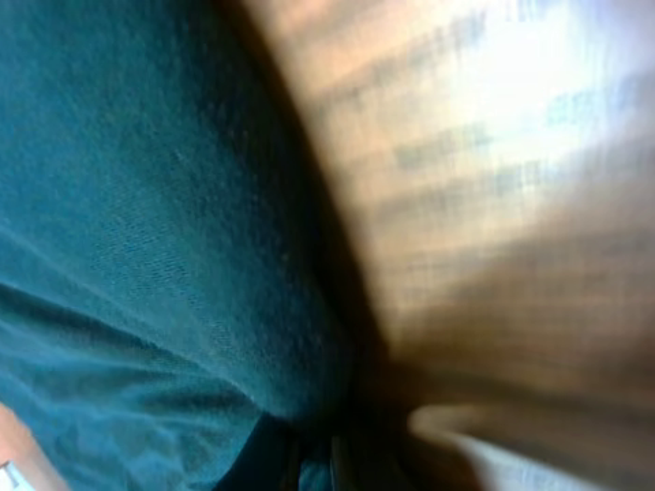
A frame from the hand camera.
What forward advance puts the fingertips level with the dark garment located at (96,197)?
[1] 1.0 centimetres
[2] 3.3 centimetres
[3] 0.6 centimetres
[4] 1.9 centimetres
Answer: [2] 3.3 centimetres
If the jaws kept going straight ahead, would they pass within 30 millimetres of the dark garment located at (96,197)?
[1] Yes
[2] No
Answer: [2] No
